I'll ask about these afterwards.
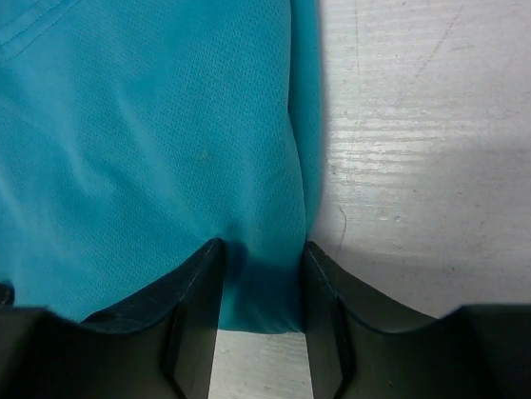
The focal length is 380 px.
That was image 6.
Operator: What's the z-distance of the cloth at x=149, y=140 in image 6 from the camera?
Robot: 0.161 m
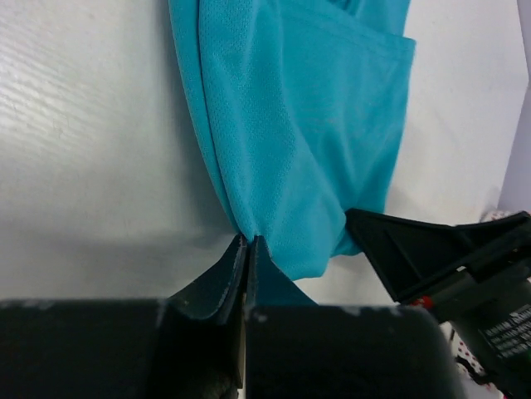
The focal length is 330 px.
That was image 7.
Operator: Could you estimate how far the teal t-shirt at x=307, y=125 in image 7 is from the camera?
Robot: 0.211 m
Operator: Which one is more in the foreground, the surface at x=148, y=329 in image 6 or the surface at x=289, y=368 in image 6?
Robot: The surface at x=148, y=329 in image 6
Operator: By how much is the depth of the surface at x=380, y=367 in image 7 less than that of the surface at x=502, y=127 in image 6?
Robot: 0.091 m
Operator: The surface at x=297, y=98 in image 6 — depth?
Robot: 0.143 m
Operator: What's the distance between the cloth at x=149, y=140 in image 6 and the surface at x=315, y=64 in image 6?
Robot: 0.076 m
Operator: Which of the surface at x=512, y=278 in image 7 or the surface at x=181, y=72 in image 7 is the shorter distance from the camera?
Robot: The surface at x=181, y=72 in image 7
